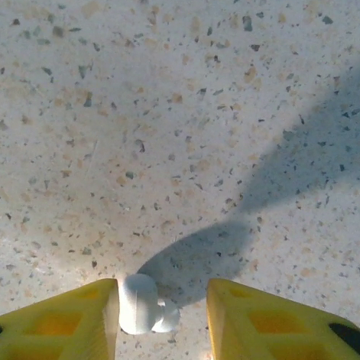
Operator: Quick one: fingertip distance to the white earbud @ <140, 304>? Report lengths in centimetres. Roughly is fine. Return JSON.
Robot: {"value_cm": 1}
